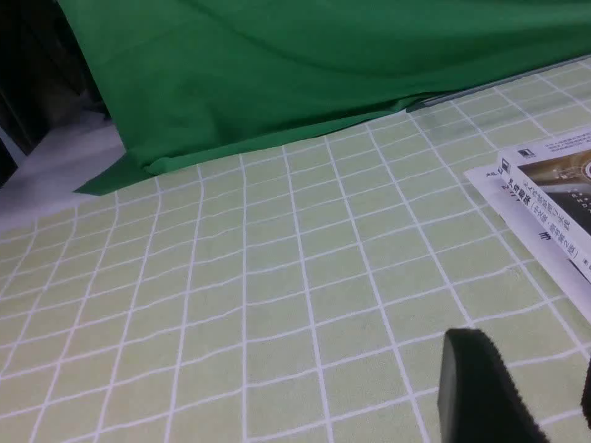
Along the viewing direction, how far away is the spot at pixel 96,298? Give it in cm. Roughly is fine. 45 cm.
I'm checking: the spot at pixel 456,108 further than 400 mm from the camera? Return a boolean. True
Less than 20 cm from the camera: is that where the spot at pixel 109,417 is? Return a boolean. False
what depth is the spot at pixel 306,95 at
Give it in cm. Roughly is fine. 61 cm.
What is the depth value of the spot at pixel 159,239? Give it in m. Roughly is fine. 0.51 m.
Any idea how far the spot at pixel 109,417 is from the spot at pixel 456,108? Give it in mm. 436 mm.
